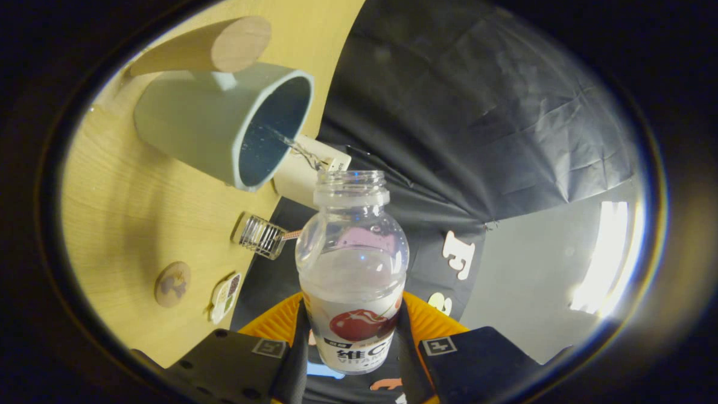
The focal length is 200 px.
1. Of the spot at pixel (323, 191) and the spot at pixel (469, 250), which sits deeper in the scene? Format: JSON
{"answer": "spot at pixel (469, 250)"}
2. Of the spot at pixel (484, 128) and the spot at pixel (428, 320), which sits deeper in the scene? Format: JSON
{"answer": "spot at pixel (484, 128)"}
3. Of the spot at pixel (356, 110) and the spot at pixel (521, 237), which sits deeper in the scene? Format: JSON
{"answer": "spot at pixel (521, 237)"}
